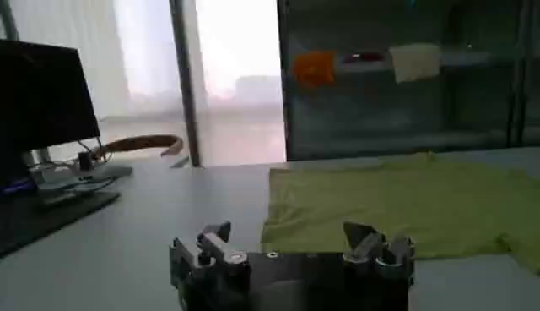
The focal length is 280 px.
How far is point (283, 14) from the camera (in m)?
1.559
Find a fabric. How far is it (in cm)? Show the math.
Position in the image: (415, 57)
Endpoints: (393, 65), (440, 58)
Apparent size = √((440 − 393)² + (65 − 58)²) = 48 px
Real size ≈ 20.5 cm
Depth = focal length × real size / apparent size = 280 × 20.5 / 48 = 119.6 cm
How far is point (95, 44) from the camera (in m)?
1.921
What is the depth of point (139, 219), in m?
0.494
